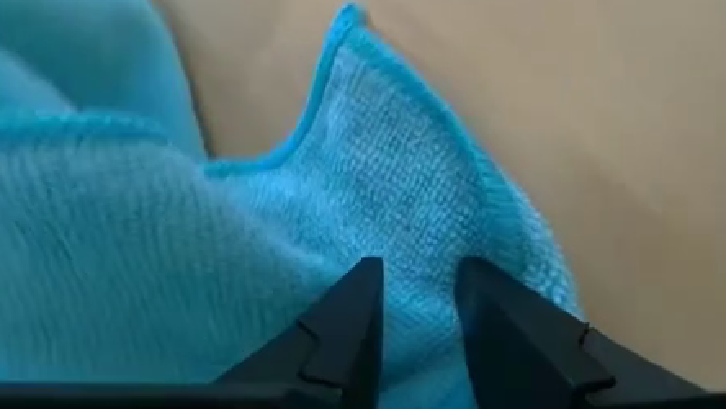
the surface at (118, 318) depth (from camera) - 10 cm
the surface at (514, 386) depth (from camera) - 8 cm
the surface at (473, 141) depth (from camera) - 10 cm
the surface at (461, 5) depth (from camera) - 10 cm
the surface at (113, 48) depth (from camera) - 12 cm
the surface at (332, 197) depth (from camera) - 11 cm
